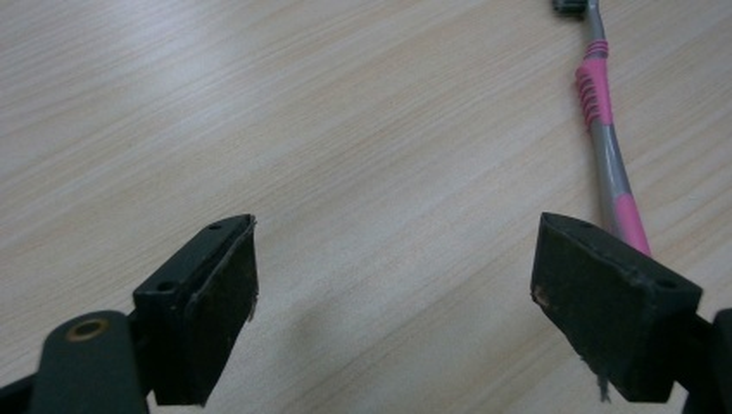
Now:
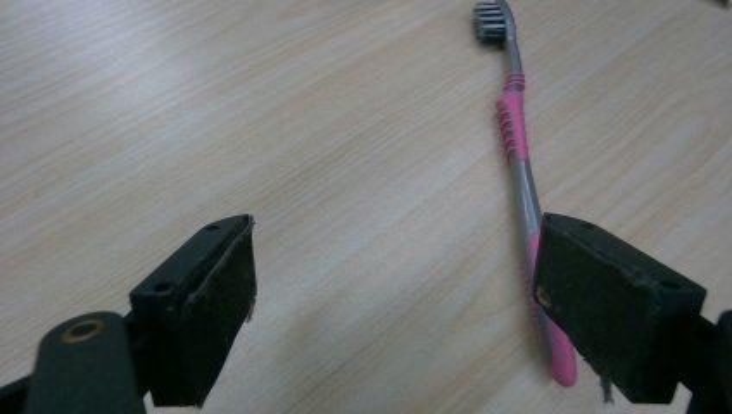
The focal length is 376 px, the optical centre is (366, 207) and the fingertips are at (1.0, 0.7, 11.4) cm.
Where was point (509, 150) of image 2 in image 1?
[591, 115]
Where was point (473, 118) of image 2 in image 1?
[550, 86]
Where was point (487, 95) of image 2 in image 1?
[566, 64]
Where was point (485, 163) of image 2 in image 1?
[564, 129]
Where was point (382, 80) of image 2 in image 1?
[454, 49]
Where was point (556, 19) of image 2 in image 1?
out of view
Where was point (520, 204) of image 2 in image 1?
[604, 169]
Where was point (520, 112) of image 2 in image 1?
[604, 79]
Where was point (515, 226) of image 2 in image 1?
[597, 191]
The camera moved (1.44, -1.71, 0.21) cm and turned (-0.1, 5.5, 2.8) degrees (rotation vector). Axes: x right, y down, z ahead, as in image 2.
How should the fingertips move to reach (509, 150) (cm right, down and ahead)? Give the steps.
In image 1: (591, 115)
Lens distortion: small
Without the rotation = (591, 115) rotated by (0.1, -5.5, -2.8) degrees = (540, 109)
Disparity in y = 109 - 150 = -41 px
Pixels from centre = 109 - 207 = -98 px
Depth = (focal length × move down - pixels from centre × move ahead) / disparity = (376 × (-1.71) - (-98) × 0.21) / (-41) = (-642.96 - (-20.58)) / (-41) = -622.38 / (-41) = 15.2 cm
Right of the camera = (x - centre x) × depth / focal length = (509 - 366) × 15.2 / 376 = 5.8 cm
Down from the camera = (y - centre y) × depth / focal length = (150 - 207) × 15.2 / 376 = -2.3 cm
Offset = (right, down, depth) - fingertips = (5.8, -2.3, 15.2) - (1.0, 0.7, 11.4) = (4.8, -3.0, 3.8) cm
Between the fingers? no
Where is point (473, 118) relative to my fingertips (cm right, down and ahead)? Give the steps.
In image 1: (550, 86)
Lens distortion: small
Without the rotation = (550, 86) rotated by (0.1, -5.5, -2.8) degrees = (501, 82)
Disparity in y = 82 - 118 = -36 px
Pixels from centre = 82 - 207 = -125 px
Depth = (focal length × move down - pixels from centre × move ahead) / disparity = (376 × (-1.71) - (-125) × 0.21) / (-36) = (-642.96 - (-26.25)) / (-36) = -616.71 / (-36) = 17.1 cm
Right of the camera = (x - centre x) × depth / focal length = (473 - 366) × 17.1 / 376 = 4.9 cm
Down from the camera = (y - centre y) × depth / focal length = (118 - 207) × 17.1 / 376 = -4.0 cm
Offset = (right, down, depth) - fingertips = (4.9, -4.0, 17.1) - (1.0, 0.7, 11.4) = (3.9, -4.7, 5.7) cm
Between the fingers? no
